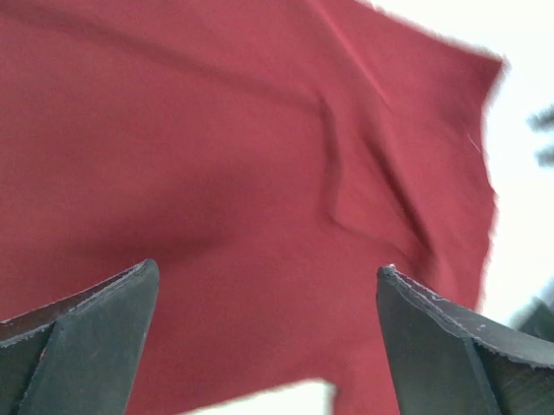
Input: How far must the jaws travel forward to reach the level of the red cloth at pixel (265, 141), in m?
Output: ~0.160 m.
